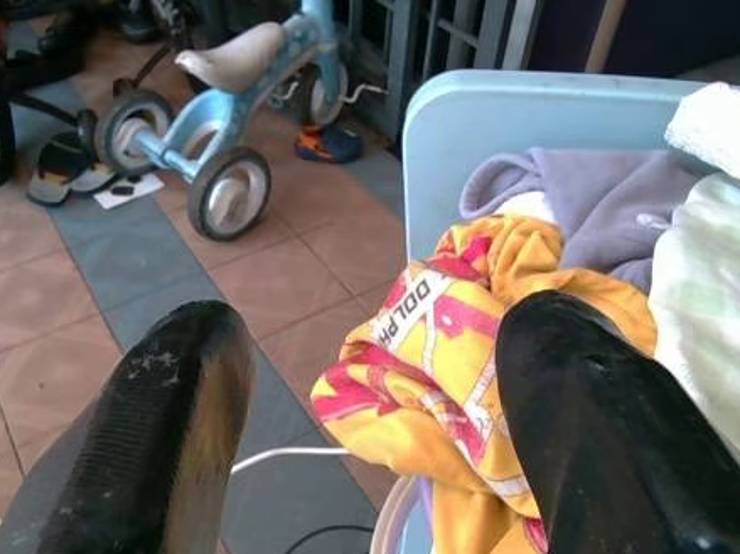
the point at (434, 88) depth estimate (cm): 43.1
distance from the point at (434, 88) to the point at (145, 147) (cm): 96.0
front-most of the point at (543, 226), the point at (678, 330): point at (678, 330)
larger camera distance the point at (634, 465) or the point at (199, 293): point at (199, 293)
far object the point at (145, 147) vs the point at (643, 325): point at (145, 147)
